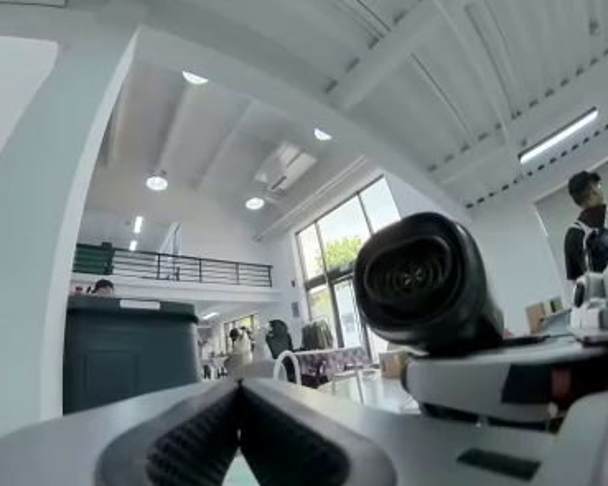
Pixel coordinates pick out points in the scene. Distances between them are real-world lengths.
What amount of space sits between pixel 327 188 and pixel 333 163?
0.591 metres

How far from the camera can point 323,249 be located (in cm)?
657.1

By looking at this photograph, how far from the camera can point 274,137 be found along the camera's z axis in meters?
5.194

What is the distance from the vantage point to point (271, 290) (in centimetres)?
698.8

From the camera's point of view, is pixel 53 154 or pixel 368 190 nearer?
pixel 53 154

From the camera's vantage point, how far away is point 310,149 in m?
5.644

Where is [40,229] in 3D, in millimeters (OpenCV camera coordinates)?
(-511, -37, 317)

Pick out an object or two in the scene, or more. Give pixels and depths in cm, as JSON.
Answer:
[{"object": "dryer", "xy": [424, 277], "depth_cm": 12.2}]

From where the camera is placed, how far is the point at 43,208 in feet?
1.094

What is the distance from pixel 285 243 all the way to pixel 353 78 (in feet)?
18.873

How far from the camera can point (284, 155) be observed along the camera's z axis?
5347mm

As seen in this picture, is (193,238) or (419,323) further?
(193,238)

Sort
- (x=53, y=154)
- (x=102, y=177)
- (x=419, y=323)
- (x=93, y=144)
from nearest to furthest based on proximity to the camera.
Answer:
1. (x=419, y=323)
2. (x=53, y=154)
3. (x=93, y=144)
4. (x=102, y=177)

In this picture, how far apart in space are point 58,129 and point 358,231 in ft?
19.167

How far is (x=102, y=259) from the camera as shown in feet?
14.676

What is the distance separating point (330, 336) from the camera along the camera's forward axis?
580.0cm

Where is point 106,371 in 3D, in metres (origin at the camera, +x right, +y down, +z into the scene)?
(-0.542, 0.372, 0.502)

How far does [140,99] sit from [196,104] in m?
1.090
